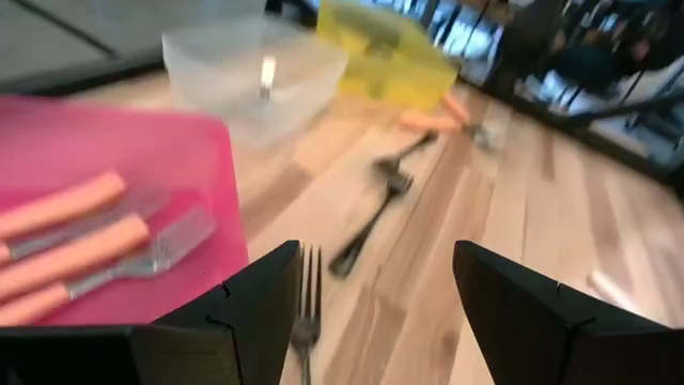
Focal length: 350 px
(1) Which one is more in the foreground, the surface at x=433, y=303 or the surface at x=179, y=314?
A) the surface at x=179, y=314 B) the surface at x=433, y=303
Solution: A
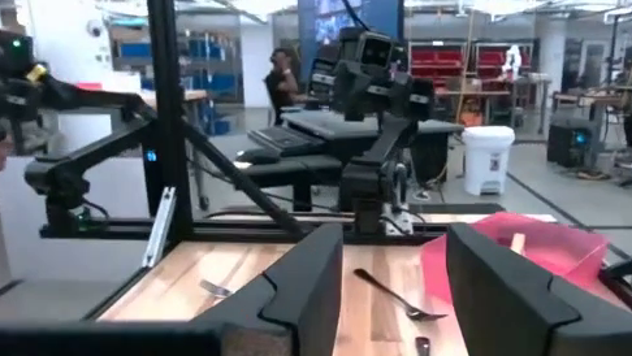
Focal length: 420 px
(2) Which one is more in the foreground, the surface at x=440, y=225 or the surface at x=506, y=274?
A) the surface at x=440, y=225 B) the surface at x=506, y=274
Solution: B
